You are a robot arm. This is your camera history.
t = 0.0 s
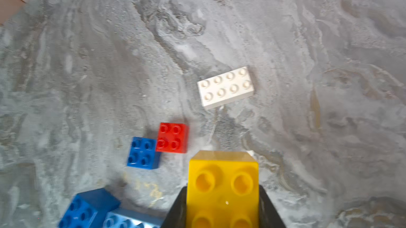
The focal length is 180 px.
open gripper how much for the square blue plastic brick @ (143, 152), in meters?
0.036 meters
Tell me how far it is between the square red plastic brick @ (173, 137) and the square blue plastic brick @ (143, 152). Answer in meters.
0.039 meters
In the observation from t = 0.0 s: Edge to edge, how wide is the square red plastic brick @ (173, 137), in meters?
0.036 meters
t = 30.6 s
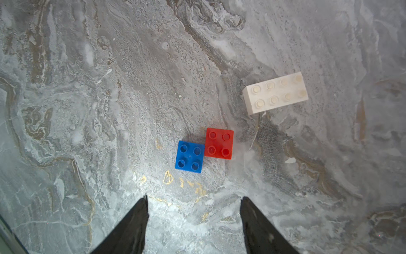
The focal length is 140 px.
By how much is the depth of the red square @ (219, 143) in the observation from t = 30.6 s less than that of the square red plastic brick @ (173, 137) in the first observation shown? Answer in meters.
0.047 meters
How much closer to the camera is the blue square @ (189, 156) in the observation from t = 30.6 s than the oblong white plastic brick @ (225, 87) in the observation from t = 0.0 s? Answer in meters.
0.052 meters
